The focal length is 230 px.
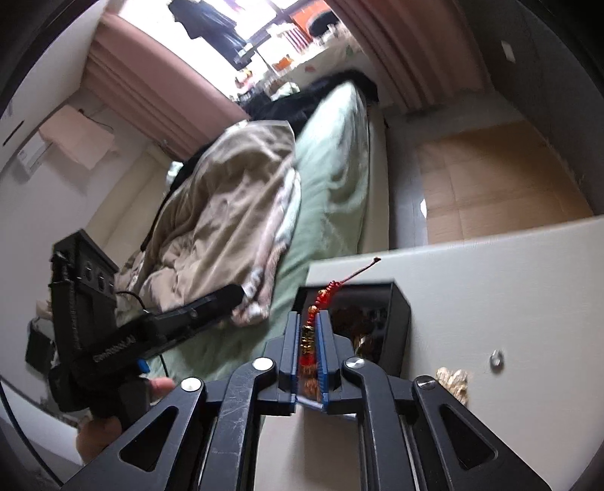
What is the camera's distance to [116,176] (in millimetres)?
1597

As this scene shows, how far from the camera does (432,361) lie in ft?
0.56

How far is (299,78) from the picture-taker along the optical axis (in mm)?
1204

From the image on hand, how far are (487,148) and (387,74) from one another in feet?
2.30

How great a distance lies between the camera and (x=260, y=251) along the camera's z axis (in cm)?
39.2

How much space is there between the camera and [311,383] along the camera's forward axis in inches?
7.99

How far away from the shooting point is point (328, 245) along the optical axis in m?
0.41

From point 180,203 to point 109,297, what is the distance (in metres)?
0.64

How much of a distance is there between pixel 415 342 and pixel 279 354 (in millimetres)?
159

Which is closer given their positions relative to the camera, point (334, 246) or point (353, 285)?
point (353, 285)

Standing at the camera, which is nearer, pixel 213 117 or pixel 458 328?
pixel 458 328

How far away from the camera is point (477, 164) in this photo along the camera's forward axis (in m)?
0.71

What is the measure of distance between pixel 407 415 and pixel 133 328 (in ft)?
0.43

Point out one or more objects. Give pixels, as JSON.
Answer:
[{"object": "ring", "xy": [496, 357]}, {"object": "red bracelet", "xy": [308, 340]}]

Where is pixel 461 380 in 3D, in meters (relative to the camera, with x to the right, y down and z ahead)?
(0.133, 0.102, 0.144)

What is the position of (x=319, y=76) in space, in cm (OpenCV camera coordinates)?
(9.3, -119.0, 116.2)

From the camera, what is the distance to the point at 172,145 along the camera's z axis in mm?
1805

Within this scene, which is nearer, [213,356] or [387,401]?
[387,401]
